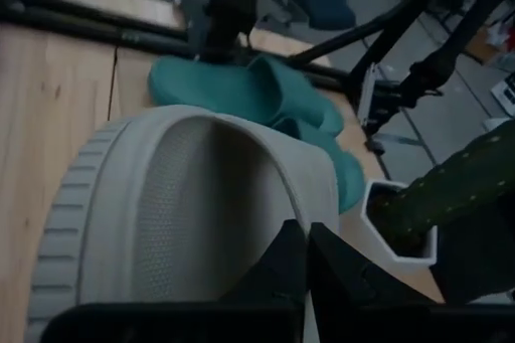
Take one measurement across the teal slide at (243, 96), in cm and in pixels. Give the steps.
Actual size ≈ 26.4 cm
Edge pixels: (176, 57), (359, 165)
Apparent size = √((359 - 176)² + (165 - 57)²) = 212 px
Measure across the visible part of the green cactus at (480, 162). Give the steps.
Actual size ≈ 6.7 cm
Edge pixels: (470, 143), (499, 196)
Apparent size = √((499 - 470)² + (196 - 143)²) = 60 px
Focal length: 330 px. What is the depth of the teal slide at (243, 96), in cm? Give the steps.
Distance from the camera = focal length × actual size / apparent size = 330 × 26.4 / 212 = 41.1 cm
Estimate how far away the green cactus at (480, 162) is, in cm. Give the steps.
Distance from the camera = focal length × actual size / apparent size = 330 × 6.7 / 60 = 36.9 cm
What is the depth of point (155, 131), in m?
0.105
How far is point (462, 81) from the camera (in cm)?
401.3
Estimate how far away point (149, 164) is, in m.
0.098
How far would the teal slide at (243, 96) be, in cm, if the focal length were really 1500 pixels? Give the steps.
Distance from the camera = focal length × actual size / apparent size = 1500 × 26.4 / 212 = 186.8 cm
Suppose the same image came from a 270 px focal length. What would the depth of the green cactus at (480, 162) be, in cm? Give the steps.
Distance from the camera = focal length × actual size / apparent size = 270 × 6.7 / 60 = 30.1 cm
